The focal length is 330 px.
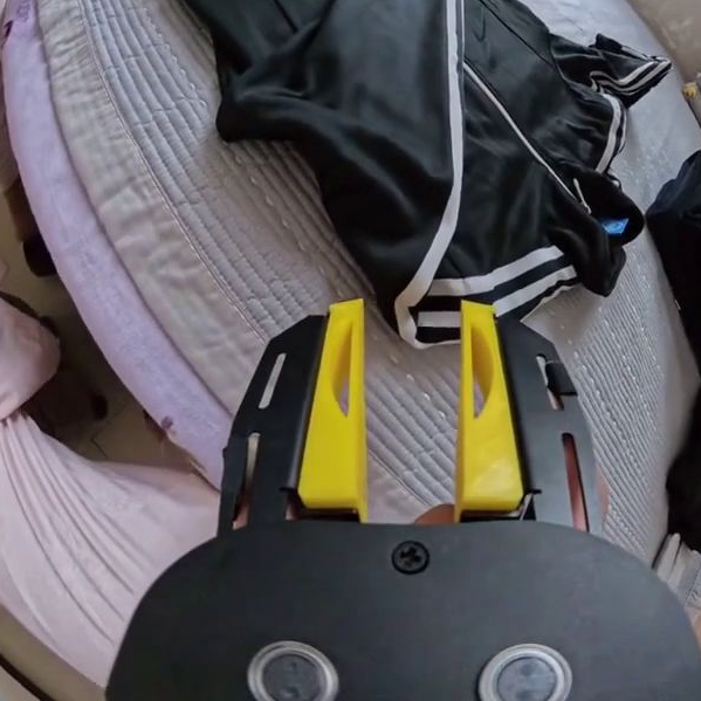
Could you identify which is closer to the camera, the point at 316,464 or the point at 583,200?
the point at 316,464

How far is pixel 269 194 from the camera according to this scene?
0.19 meters

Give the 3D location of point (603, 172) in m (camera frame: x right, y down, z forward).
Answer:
(0.291, -0.203, 0.269)

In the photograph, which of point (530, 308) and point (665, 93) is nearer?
point (530, 308)

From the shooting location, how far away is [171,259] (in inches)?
6.99

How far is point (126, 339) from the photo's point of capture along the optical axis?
17.4cm

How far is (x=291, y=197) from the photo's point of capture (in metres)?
0.19

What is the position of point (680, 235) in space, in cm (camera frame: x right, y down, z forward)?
(53.1, -17.0, 33.1)

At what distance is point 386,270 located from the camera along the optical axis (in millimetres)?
184

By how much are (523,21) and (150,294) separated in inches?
20.79

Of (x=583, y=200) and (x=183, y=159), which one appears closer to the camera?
(x=183, y=159)

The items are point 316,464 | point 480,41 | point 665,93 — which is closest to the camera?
point 316,464

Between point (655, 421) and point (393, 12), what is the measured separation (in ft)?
1.92

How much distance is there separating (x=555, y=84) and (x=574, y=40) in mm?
286

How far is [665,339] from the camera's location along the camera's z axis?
336mm

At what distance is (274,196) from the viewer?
19.1 centimetres

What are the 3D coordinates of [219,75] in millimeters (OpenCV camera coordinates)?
(-104, -186, 174)

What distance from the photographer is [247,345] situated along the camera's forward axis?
19.1cm

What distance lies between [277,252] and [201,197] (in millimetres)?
60

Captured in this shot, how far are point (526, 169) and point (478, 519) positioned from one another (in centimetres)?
28.6

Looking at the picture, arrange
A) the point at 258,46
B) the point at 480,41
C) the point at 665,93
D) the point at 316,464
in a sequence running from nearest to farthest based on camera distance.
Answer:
1. the point at 316,464
2. the point at 258,46
3. the point at 480,41
4. the point at 665,93

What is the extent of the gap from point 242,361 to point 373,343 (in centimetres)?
8.4

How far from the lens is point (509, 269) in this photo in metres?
0.22
